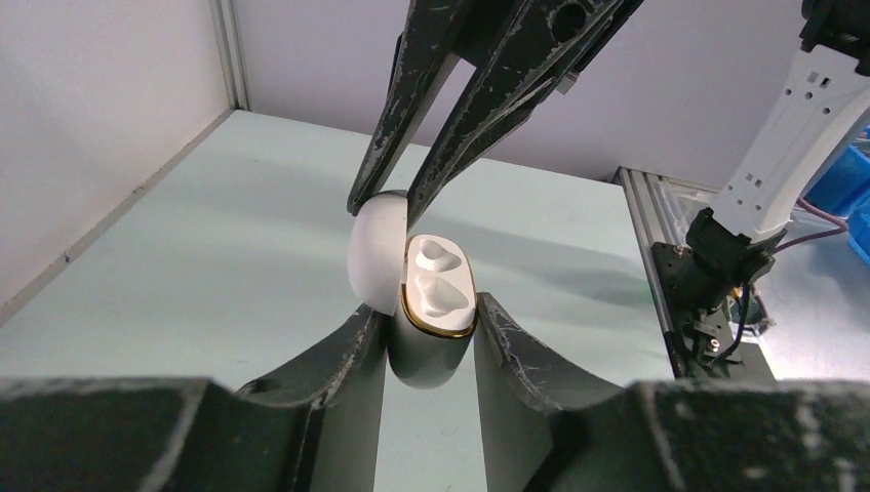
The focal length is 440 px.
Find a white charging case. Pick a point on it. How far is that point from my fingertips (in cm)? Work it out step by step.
Where the fingertips would meet: at (433, 303), depth ≈ 14.9 cm
White charging case: at (427, 308), depth ≈ 12.3 cm
Forward = object depth − fingertip depth = 12.3 − 14.9 = -2.6 cm
Right of the fingertips ≈ -0.1 cm
Down from the fingertips ≈ -0.2 cm
Distance = √(forward² + right² + down²) = √((-2.6)² + (-0.1)² + (-0.2)²) = 2.6 cm
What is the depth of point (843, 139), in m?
0.42
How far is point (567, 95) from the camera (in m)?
0.75
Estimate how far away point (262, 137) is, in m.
0.73
